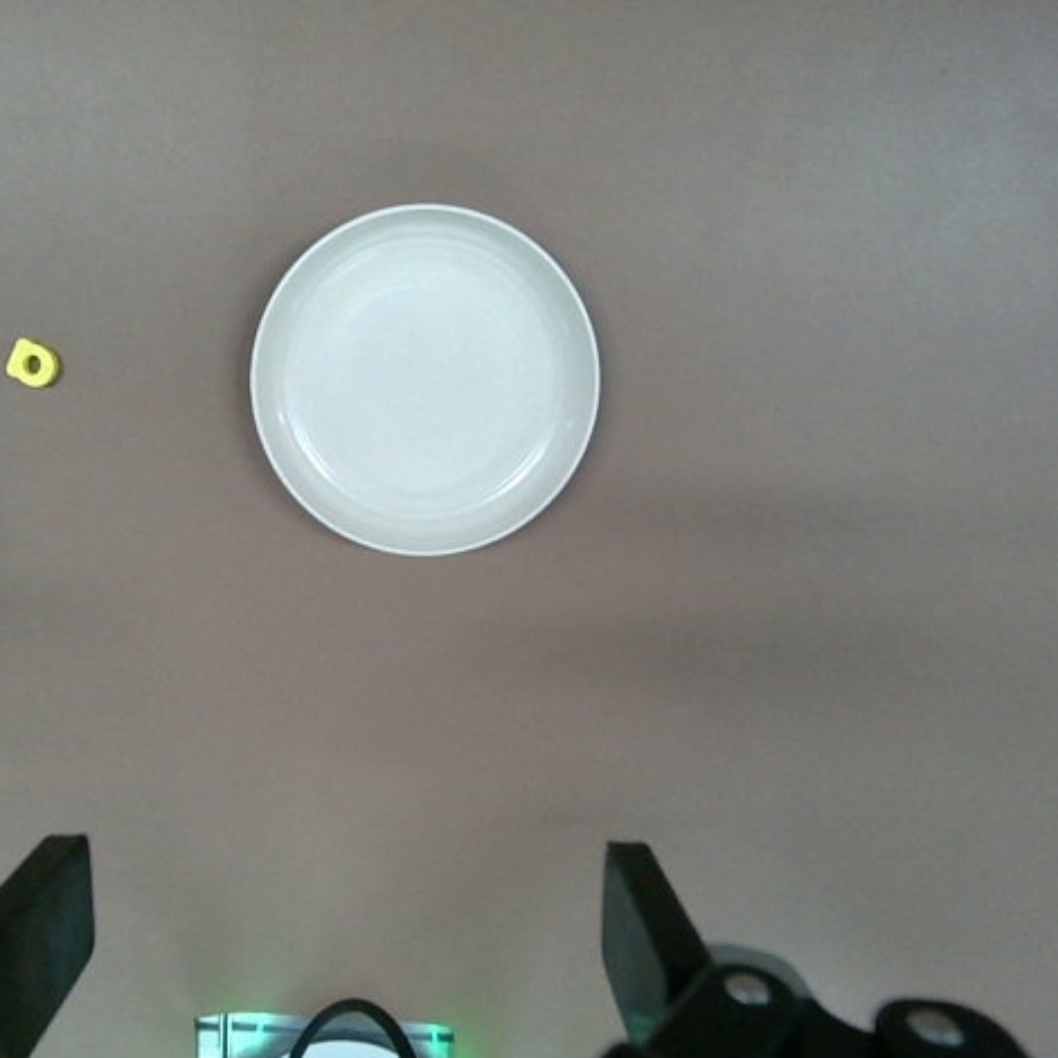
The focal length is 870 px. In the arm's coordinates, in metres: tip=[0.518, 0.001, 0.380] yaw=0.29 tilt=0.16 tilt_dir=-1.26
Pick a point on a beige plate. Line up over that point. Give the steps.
Beige plate: pixel (424, 379)
Going straight down, the gripper lands at: (386, 471)
Error right in the picture ≈ 0.024 m
Error up in the picture ≈ 0.055 m
Picture right, in the arm's axes = (cos(yaw), sin(yaw)) = (cos(0.29), sin(0.29)) = (0.958, 0.286)
Picture up, in the arm's axes = (-sin(yaw), cos(yaw)) = (-0.286, 0.958)
Move = error right * picture right + error up * picture up = 0.024 * (0.958, 0.286) + 0.055 * (-0.286, 0.958) = (0.007, 0.060) m
Target = tip + move = (0.518, 0.001) + (0.007, 0.060) = (0.525, 0.061) m
Length of the move = sqrt(0.007^2 + 0.060^2) = 0.060 m
Lined up before the move (within 0.02 m)? 0.060 >= 0.02, so no
